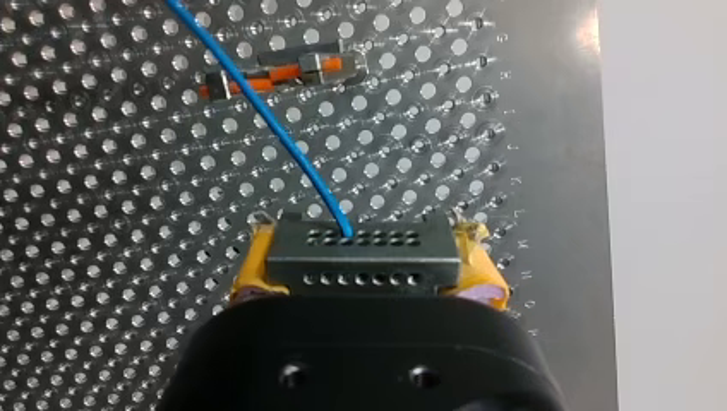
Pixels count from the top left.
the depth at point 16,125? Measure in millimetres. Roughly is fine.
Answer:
~327 mm
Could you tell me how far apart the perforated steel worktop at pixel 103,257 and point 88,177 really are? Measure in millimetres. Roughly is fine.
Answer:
~57 mm
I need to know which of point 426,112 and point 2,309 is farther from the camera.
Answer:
point 2,309
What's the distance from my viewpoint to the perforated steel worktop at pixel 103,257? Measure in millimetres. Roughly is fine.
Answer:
~354 mm
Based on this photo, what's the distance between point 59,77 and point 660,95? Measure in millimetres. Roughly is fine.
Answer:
~365 mm
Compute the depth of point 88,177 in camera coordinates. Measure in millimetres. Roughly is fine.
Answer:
~334 mm
